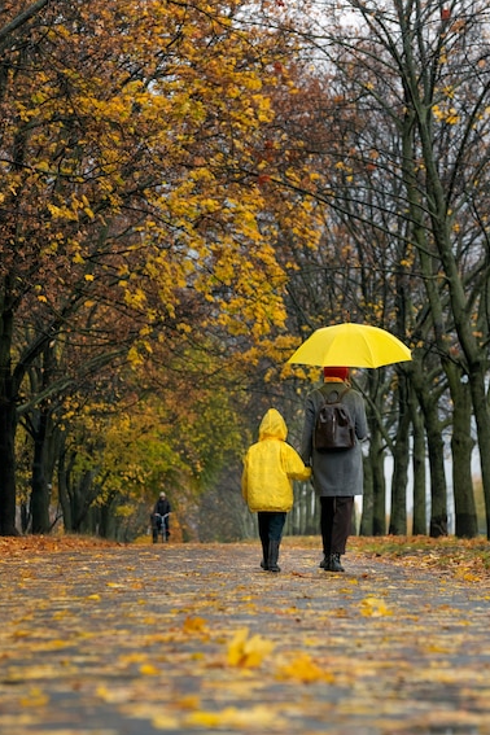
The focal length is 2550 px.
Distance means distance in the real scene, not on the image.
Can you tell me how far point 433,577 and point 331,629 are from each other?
12626mm

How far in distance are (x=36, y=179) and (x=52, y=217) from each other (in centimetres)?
256

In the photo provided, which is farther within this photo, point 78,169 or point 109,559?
point 78,169

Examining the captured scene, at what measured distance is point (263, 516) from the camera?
2632 cm

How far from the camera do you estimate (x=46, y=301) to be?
40.3 m

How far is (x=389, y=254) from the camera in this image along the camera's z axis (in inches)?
2399

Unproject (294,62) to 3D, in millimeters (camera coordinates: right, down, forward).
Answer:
(856, -5226, 43742)

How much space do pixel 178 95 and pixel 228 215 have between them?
2379 millimetres

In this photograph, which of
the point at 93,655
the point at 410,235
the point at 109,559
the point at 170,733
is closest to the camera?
the point at 170,733

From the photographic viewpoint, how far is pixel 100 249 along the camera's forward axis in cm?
4758

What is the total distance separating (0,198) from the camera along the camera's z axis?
31.7 metres

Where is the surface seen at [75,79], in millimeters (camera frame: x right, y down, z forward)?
(-2290, -3896, 34526)

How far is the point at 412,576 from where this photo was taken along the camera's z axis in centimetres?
2689

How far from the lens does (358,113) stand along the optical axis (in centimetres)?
5440

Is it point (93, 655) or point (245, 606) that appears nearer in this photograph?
point (93, 655)

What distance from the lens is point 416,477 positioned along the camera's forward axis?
62.6 meters

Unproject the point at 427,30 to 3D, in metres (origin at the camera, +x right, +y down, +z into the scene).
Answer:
(3.29, -6.08, 45.99)

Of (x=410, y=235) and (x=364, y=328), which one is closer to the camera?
(x=364, y=328)

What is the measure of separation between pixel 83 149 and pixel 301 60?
18.8 ft

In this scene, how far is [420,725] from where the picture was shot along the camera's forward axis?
8087 mm

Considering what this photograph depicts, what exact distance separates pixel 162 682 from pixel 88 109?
25641mm

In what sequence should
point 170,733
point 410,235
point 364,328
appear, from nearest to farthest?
1. point 170,733
2. point 364,328
3. point 410,235

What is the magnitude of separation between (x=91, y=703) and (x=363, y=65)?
3484cm
